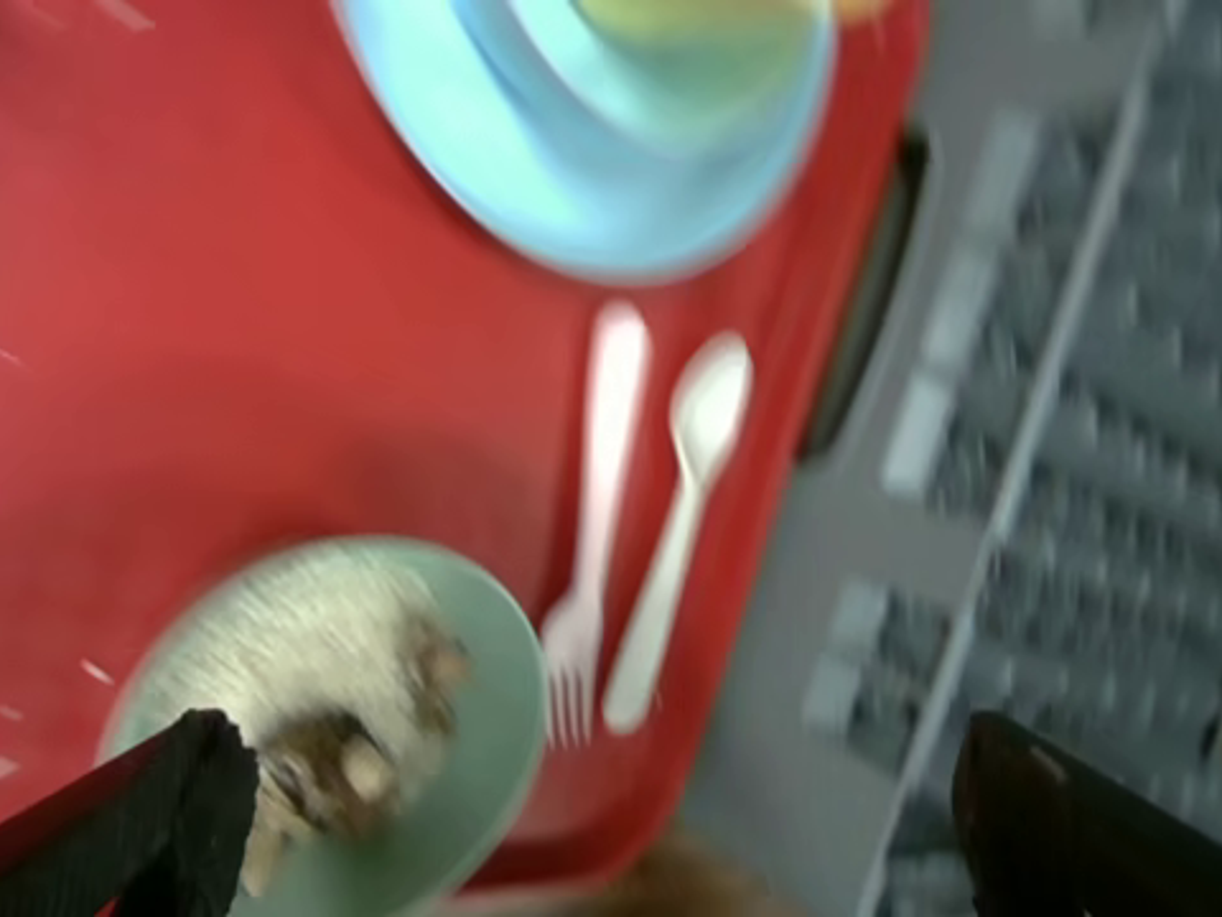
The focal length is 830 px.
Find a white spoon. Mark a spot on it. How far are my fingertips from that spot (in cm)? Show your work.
Where the fingertips would meet: pixel (595, 753), depth ≈ 9.5 cm
White spoon: pixel (714, 385), depth ≈ 31.7 cm
Forward = object depth - fingertip depth = 31.7 - 9.5 = 22.2 cm
Right of the fingertips ≈ 4.3 cm
Down from the fingertips ≈ -6.2 cm
Total distance = sqrt(forward^2 + right^2 + down^2) = sqrt(22.2^2 + 4.3^2 + (-6.2)^2) = 23.4 cm
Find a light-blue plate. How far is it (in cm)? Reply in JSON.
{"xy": [622, 215], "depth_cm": 28.2}
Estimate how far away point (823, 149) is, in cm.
33.4
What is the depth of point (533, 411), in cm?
28.4
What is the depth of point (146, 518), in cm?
22.4
